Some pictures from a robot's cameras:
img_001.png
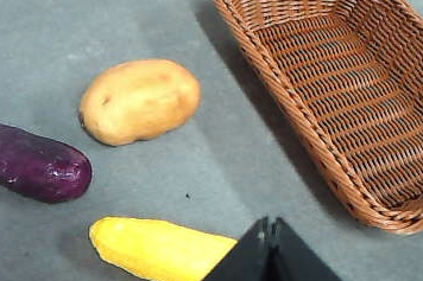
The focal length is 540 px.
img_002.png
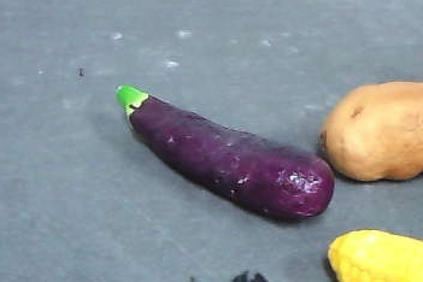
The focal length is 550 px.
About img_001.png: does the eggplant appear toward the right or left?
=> left
